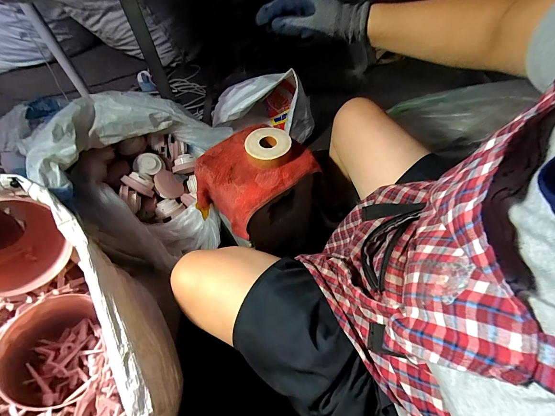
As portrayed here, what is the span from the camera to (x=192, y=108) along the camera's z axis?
1373mm

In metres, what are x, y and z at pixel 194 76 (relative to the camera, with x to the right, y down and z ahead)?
(-0.482, -0.758, 1.584)

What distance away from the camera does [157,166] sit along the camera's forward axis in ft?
2.554

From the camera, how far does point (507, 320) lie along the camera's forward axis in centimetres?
15.3

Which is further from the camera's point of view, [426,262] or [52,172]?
[52,172]

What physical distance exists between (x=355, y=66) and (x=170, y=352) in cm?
156.8

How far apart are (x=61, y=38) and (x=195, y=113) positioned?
1.187 meters

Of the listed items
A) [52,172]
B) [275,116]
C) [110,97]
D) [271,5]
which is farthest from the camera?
[275,116]

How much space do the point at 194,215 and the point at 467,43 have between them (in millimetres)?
637

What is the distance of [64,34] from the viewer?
1710 mm

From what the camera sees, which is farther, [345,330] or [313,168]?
[313,168]

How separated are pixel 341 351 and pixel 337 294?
0.080 meters

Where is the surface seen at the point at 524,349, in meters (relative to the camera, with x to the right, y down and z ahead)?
(0.125, 0.072, 0.139)

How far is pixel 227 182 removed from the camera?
0.572 metres

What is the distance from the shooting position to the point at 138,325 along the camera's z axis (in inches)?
16.11

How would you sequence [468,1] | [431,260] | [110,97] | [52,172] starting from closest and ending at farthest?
[431,260] < [468,1] < [52,172] < [110,97]

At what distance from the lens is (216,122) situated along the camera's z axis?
0.984 m

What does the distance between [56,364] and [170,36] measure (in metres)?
1.589

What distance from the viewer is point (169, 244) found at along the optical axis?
692 millimetres

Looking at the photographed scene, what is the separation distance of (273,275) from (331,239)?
11.84 inches

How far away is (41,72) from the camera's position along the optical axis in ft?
5.764

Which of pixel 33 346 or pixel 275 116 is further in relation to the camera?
pixel 275 116

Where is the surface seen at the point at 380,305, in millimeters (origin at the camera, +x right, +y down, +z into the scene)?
(123, 116, 328)
